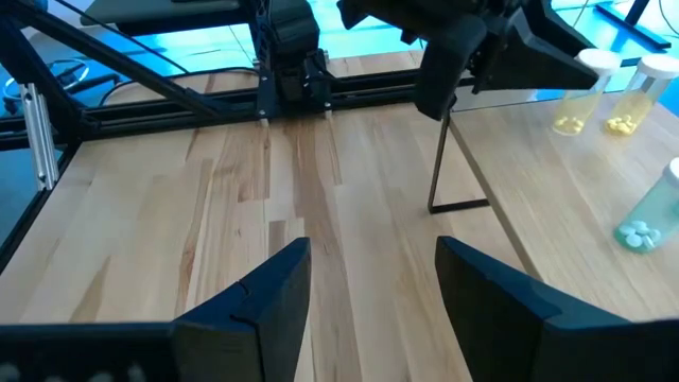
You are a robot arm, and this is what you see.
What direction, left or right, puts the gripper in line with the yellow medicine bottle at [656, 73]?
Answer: right
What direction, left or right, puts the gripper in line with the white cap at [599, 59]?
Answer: right
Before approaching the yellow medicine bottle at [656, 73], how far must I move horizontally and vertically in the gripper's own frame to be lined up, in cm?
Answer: right: 21.7; up: 4.8
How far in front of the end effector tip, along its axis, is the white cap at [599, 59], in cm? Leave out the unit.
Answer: 18.0
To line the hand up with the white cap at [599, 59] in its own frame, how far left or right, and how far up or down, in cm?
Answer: right: 18.0; up: 5.8
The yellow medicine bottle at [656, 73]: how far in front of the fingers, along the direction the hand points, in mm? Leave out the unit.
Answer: 171
